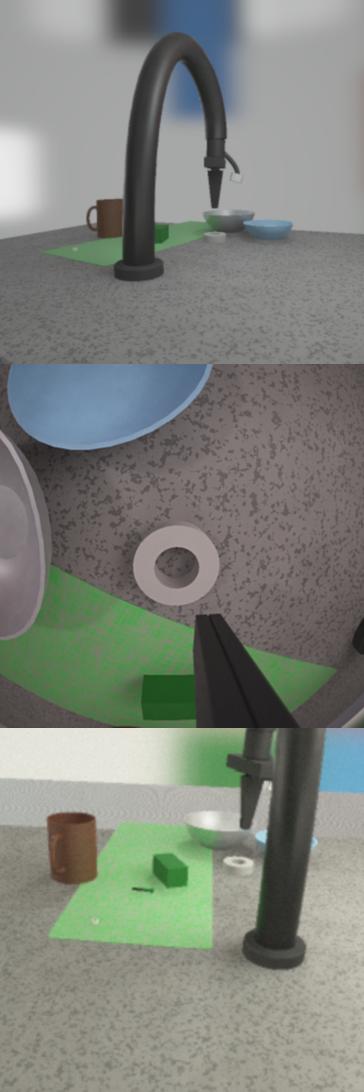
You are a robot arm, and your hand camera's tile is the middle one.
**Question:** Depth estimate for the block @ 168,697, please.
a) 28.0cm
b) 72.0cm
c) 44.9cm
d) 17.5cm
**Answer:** d

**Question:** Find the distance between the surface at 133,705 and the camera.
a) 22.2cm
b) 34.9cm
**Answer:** a

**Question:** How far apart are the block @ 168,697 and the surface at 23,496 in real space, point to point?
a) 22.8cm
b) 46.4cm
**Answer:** a

